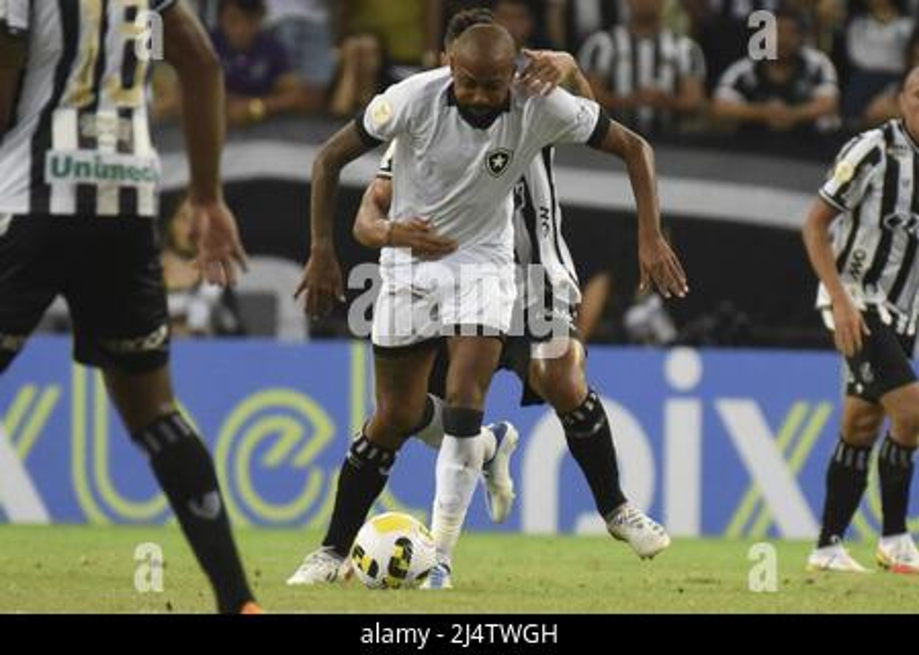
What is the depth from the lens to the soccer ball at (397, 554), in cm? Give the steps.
Edges: (350, 552), (435, 552)
Physical span across the view ~ 31.6 cm
Span in pixels = 435 - 350 = 85 px
Focal length ~ 2390 px
Depth = focal length * physical span / span in pixels = 2390 * 31.6 / 85 = 888.5 cm
